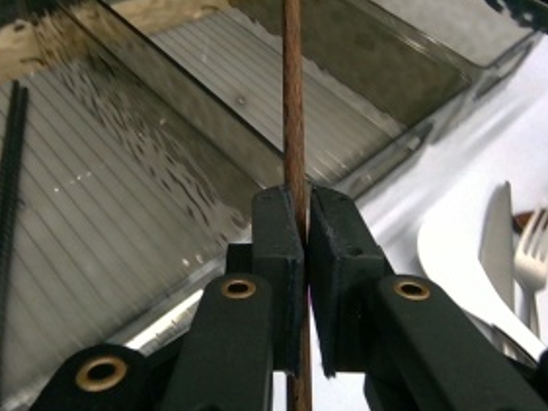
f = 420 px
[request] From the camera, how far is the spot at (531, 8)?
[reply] The spot at (531, 8) sits about 14.8 in away.
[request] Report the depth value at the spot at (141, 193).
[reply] 10.4 in, roughly.
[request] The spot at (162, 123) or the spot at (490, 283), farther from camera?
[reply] I think the spot at (490, 283).
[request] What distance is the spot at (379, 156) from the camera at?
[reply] Around 8.7 in.
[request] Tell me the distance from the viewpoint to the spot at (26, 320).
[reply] About 8.2 in.
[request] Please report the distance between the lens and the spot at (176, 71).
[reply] That's 9.1 in.
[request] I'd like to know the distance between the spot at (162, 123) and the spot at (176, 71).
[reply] Roughly 1.2 in in a straight line.
